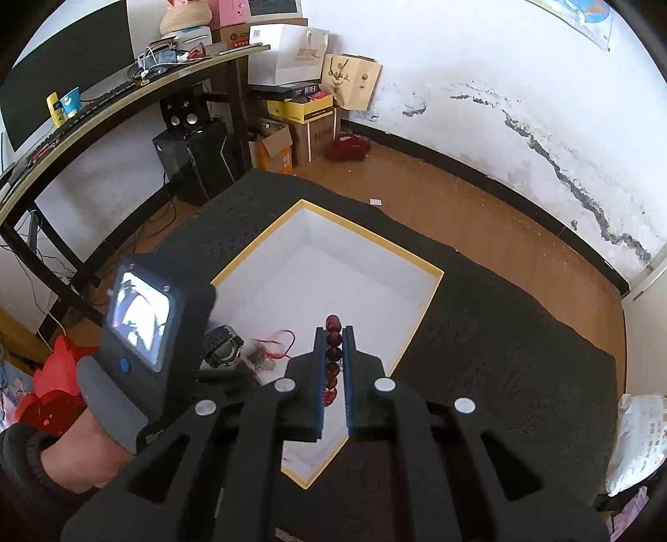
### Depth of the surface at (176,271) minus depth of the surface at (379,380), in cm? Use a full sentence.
The range offset of the surface at (176,271) beyond the surface at (379,380) is 5.2 cm.

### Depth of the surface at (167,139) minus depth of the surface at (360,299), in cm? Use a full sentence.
The range offset of the surface at (167,139) beyond the surface at (360,299) is 42.1 cm.

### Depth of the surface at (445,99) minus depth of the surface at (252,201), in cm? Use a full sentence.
The range offset of the surface at (445,99) beyond the surface at (252,201) is 53.5 cm.

